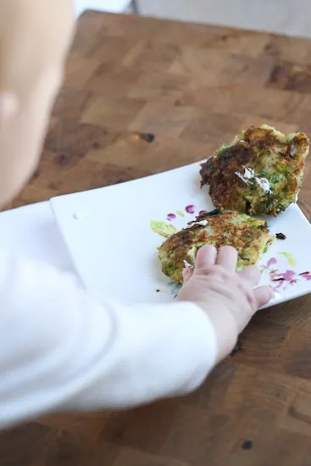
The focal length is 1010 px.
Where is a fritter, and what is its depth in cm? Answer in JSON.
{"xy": [216, 236], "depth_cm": 72.0}
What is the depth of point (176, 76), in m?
0.933
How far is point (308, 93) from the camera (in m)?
0.887
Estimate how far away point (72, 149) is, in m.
0.864
